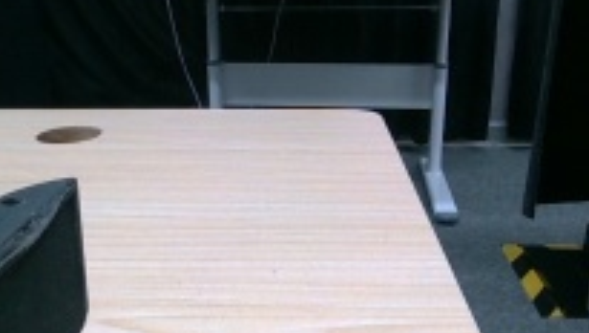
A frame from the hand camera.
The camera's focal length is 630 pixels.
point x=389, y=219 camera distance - 1.1 feet
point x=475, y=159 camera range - 7.7 feet
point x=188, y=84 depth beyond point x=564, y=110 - 3.5 feet
